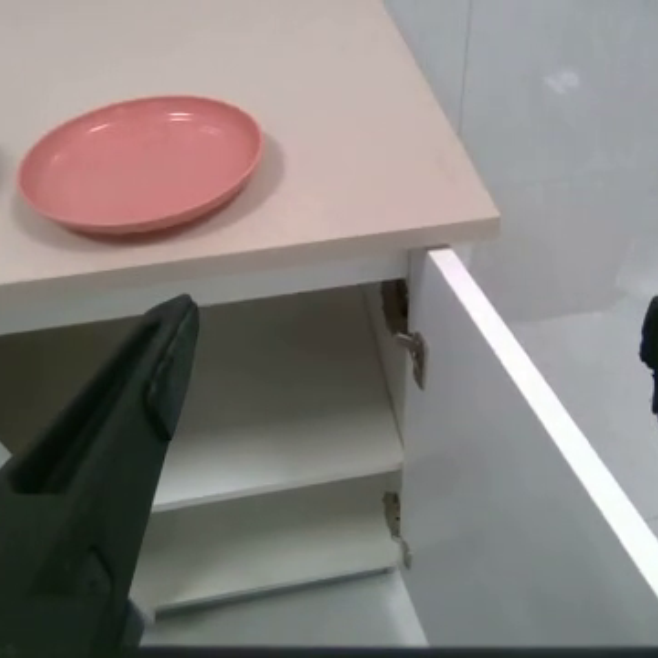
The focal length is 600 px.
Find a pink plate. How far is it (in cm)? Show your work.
Pixel: (136, 167)
Opposite edges: (18, 179), (260, 152)
Size in the image = √((260 - 18)² + (179 - 152)²) = 244 px
Actual size ≈ 16.6 cm
Depth = focal length × actual size / size in the image = 600 × 16.6 / 244 = 40.8 cm
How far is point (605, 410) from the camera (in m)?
1.192
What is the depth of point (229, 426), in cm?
71.0
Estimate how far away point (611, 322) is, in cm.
132.7
